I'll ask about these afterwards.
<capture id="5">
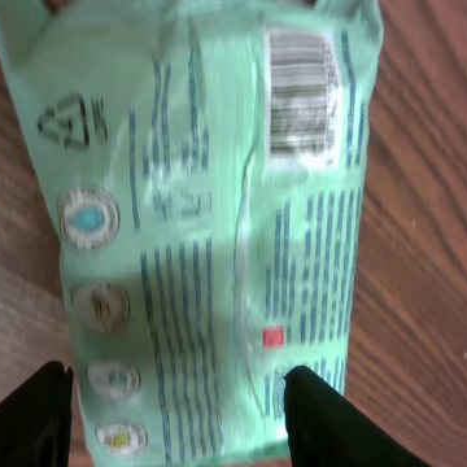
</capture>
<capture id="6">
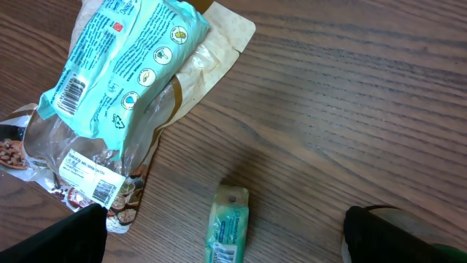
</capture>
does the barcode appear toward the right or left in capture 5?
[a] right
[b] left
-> a
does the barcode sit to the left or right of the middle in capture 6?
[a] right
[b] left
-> b
